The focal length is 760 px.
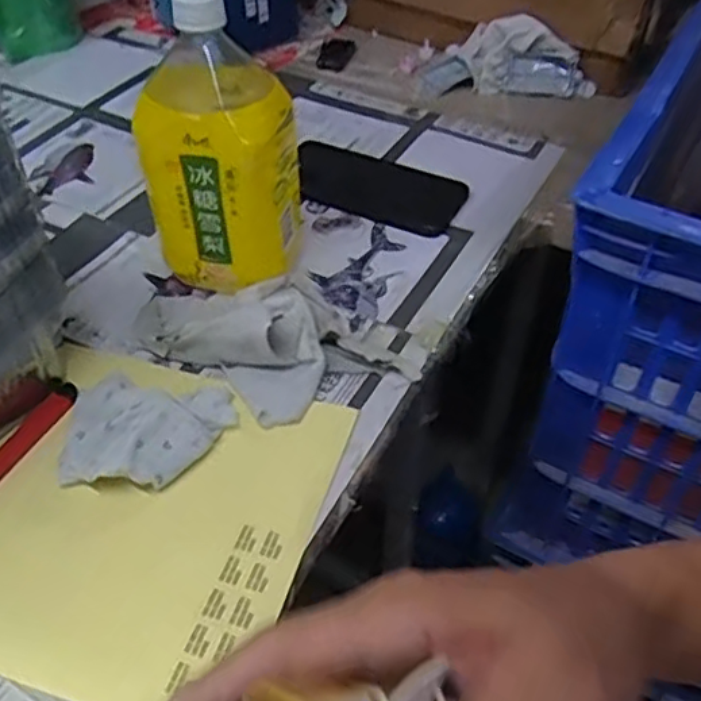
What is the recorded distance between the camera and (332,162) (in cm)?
67.0

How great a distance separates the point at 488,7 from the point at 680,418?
1.533ft

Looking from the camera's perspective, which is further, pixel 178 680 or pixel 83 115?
pixel 83 115

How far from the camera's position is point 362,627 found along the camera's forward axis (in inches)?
8.97

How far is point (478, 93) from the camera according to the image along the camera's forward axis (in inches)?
31.15

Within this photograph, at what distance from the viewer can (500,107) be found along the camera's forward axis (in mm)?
769

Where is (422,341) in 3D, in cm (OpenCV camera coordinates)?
(5.0, -0.7, 52.4)

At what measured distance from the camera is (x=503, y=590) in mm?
243

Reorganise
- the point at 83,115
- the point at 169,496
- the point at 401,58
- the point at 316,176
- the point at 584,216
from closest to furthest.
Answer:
the point at 169,496, the point at 584,216, the point at 316,176, the point at 83,115, the point at 401,58

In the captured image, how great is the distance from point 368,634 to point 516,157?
563 mm

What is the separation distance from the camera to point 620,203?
476mm

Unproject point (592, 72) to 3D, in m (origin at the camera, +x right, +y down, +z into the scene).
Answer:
(0.247, -0.284, 0.773)

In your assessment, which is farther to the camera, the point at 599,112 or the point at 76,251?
the point at 599,112

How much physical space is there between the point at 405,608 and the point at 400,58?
29.01 inches

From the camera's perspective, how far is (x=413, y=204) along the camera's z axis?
631mm

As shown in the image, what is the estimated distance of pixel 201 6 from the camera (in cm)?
44.0

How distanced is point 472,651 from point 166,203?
0.376 meters

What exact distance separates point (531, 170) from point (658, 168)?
0.542 m

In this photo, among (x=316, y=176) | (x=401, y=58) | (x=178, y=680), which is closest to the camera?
(x=178, y=680)

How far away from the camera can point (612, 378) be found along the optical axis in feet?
1.923

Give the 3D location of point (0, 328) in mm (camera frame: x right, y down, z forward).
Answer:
(-195, -12, 421)

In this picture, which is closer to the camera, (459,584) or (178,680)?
(459,584)

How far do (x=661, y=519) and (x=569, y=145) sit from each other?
0.354m
